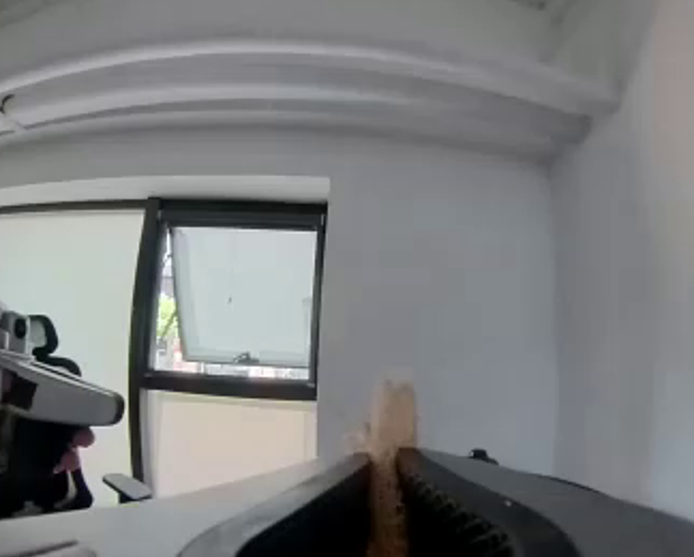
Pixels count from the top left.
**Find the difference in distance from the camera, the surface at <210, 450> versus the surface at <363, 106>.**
Around 0.33 m, I think.

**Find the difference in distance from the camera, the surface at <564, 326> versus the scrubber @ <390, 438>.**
Around 1.10 m, I think.

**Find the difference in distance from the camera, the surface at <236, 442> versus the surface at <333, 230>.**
Around 0.21 m, I think.

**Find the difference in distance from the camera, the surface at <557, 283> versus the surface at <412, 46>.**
Around 0.39 m, I think.

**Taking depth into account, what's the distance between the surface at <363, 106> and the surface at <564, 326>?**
Straight line: 1.25 m.

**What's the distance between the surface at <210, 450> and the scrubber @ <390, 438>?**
Roughly 1.76 m.

